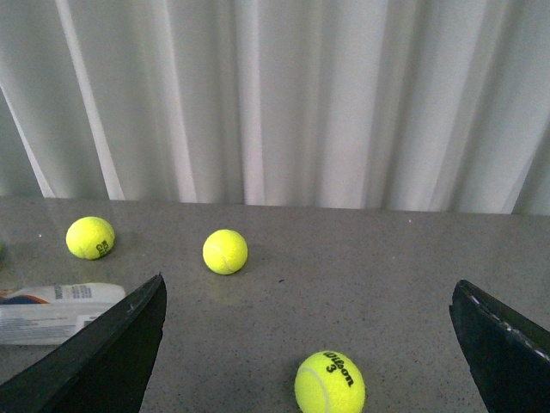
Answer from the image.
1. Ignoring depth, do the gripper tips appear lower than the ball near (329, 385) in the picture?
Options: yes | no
no
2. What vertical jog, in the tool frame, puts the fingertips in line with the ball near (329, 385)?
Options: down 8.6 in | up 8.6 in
down 8.6 in
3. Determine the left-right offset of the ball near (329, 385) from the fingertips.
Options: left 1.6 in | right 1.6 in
right 1.6 in
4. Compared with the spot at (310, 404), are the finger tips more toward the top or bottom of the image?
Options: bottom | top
top
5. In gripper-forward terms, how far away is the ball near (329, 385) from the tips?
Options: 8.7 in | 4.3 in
4.3 in
